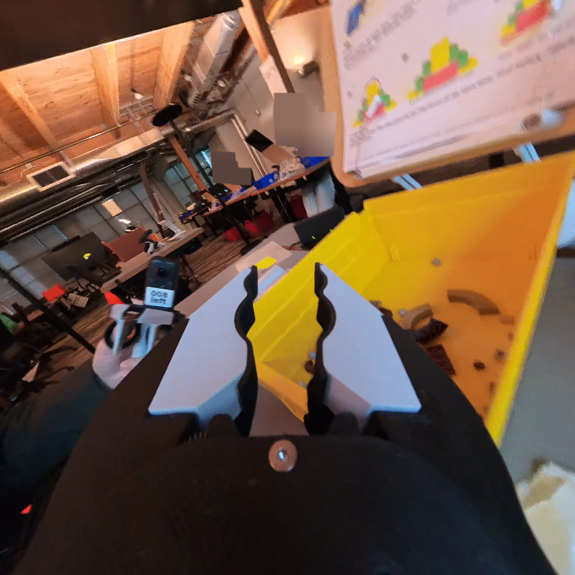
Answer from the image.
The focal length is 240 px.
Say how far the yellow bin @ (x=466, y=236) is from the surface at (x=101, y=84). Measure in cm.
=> About 620.0 centimeters
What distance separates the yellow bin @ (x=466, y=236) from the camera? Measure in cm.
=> About 29.4 centimeters
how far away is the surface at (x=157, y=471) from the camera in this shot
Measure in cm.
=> About 4.8 centimeters
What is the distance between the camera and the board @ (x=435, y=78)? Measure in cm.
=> About 26.0 centimeters
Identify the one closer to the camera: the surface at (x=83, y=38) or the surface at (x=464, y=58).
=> The surface at (x=464, y=58)
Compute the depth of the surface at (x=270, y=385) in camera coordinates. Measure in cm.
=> About 22.9 centimeters
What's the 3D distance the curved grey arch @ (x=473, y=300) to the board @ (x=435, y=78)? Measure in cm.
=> About 24.1 centimeters
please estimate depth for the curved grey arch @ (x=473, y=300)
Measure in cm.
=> About 24.6 centimeters
